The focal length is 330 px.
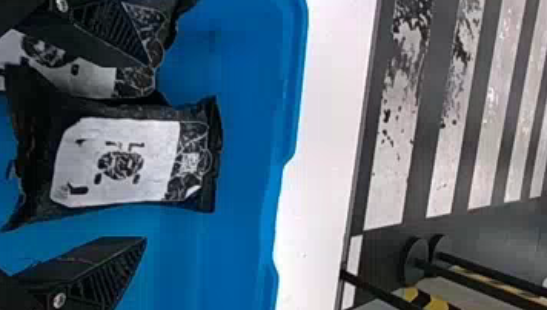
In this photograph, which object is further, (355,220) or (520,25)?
(520,25)

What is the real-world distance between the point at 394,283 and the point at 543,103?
3.215 metres

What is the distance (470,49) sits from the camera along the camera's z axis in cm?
240.3

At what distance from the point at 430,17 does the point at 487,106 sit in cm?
122.9

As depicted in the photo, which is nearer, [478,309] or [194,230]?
[194,230]

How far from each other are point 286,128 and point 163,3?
10.9cm

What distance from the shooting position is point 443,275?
2.092 m

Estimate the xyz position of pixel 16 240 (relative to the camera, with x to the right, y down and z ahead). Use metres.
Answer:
(-0.160, 0.053, 0.201)

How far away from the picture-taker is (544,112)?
155.96 inches

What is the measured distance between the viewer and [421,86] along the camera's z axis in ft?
6.637

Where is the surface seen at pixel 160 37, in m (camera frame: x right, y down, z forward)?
(-0.068, -0.071, 0.197)

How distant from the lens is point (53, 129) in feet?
0.523

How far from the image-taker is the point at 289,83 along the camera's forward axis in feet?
0.748

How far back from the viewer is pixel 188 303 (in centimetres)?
28.1

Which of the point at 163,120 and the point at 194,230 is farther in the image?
the point at 194,230

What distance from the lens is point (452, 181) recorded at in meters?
2.526

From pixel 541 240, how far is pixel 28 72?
6211mm

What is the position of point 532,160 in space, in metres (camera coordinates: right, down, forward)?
(2.993, 0.062, 3.893)

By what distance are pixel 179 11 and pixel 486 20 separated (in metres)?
2.996

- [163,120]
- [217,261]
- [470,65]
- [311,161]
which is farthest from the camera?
[470,65]

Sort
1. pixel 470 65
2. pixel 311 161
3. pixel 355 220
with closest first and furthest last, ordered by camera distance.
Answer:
pixel 311 161 → pixel 355 220 → pixel 470 65

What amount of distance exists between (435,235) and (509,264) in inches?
87.52

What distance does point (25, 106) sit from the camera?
15.7 cm
